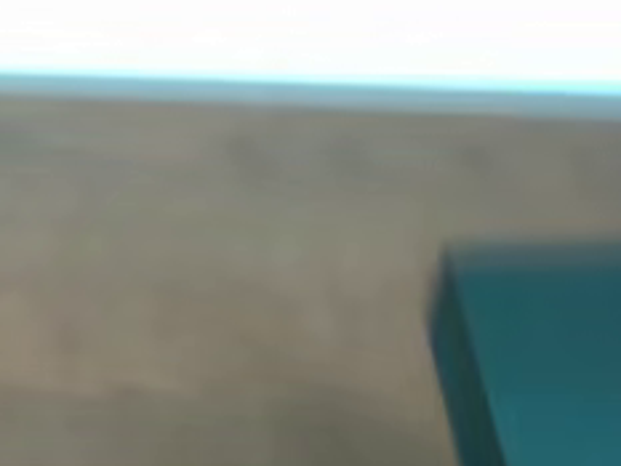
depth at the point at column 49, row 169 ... 69.5 cm
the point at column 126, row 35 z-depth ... 80.4 cm
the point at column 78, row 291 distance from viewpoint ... 60.5 cm
